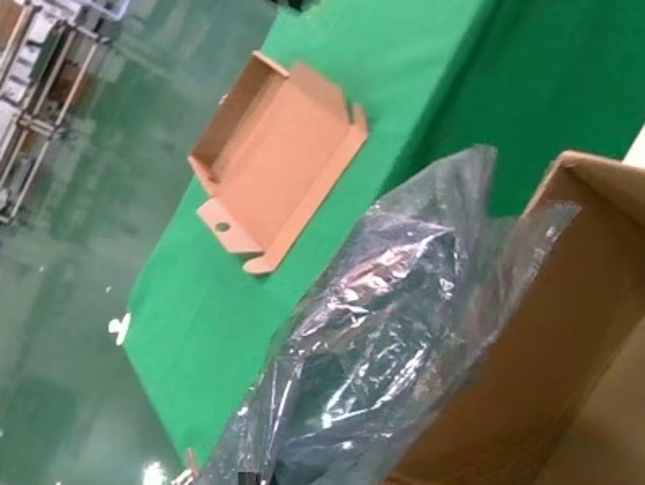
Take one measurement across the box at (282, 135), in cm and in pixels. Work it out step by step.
Physical size ≈ 29.5 cm
Endpoints: (214, 235), (323, 77)
Size in the image = sqrt((323 - 214)^2 + (235 - 77)^2) = 192 px
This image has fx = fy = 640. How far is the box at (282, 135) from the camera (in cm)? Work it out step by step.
Distance = focal length * physical size / size in the image = 640 * 29.5 / 192 = 98.3 cm
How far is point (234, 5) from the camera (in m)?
4.277
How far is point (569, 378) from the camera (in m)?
0.459
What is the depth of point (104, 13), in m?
6.667
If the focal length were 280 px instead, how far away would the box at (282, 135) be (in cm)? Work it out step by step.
Distance = focal length * physical size / size in the image = 280 * 29.5 / 192 = 43.0 cm
